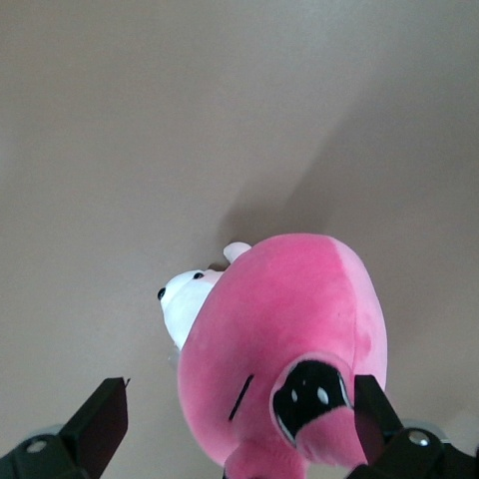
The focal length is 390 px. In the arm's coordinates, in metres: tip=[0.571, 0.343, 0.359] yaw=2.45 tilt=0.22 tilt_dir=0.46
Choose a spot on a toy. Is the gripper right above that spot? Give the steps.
Toy: at (286, 326)
Spot straight below the gripper: (256, 306)
Gap right in the image ≈ 0.019 m
Gap up in the image ≈ -0.005 m
Image right, in the arm's axes = (cos(yaw), sin(yaw)) = (cos(2.45), sin(2.45)) = (-0.770, 0.638)
Image up, in the arm's axes = (-sin(yaw), cos(yaw)) = (-0.638, -0.770)
Move = gap right × image right + gap up × image up = 0.019 × (-0.770, 0.638) + (-0.005) × (-0.638, -0.770) = (-0.011, 0.016) m
Target = tip + move = (0.571, 0.343) + (-0.011, 0.016) = (0.560, 0.359) m
Length of the move = √((-0.011)² + 0.016²) = 0.019 m
Lined up (within 0.02 m)? 0.019 < 0.02, so yes
